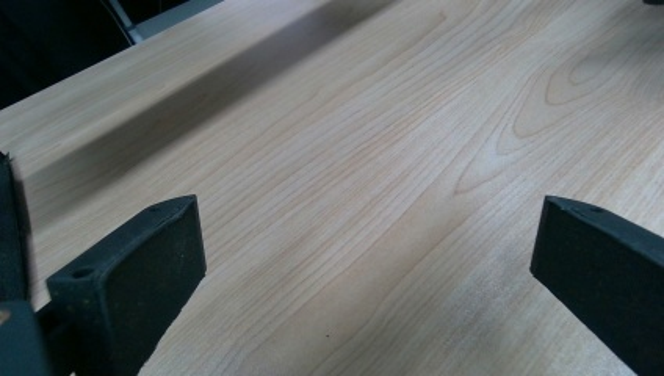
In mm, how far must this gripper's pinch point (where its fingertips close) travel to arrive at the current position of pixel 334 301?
33

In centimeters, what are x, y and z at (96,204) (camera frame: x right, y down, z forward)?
(-13.0, 0.9, 18.6)

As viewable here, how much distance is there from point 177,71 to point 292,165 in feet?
0.594

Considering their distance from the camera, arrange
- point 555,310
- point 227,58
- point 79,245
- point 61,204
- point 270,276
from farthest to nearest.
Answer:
1. point 227,58
2. point 61,204
3. point 79,245
4. point 270,276
5. point 555,310

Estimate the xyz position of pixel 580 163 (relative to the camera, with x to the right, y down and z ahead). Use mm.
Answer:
(98, -10, 134)

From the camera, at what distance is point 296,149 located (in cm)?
17.9

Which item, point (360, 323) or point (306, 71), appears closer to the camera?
point (360, 323)

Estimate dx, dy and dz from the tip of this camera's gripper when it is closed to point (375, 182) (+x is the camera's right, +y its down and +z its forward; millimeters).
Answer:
(9, -10, 38)

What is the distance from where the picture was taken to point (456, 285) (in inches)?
4.43

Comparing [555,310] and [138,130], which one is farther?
[138,130]

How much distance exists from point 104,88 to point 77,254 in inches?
7.75

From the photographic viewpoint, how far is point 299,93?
0.216 m

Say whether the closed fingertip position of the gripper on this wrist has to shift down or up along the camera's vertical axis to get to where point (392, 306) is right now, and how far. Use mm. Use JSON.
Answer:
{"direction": "down", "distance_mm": 32}

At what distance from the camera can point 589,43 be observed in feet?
0.605

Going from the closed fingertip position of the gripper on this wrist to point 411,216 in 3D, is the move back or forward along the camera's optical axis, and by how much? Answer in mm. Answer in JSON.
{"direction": "forward", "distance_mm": 21}

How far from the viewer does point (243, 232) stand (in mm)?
149

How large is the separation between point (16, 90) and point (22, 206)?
166.1 cm

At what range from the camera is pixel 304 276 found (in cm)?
12.8

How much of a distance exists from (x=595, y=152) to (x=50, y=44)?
6.172 ft

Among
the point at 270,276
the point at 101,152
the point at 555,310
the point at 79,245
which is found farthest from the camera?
the point at 101,152

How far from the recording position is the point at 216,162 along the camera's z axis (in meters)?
0.187

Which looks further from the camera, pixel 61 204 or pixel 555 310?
pixel 61 204

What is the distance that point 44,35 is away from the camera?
4.528ft

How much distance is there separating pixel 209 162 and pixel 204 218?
42 mm

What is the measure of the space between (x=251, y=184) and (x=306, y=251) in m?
0.052

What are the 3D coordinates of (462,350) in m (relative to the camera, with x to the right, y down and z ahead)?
(0.038, 0.047, 0.099)

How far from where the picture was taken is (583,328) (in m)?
0.096
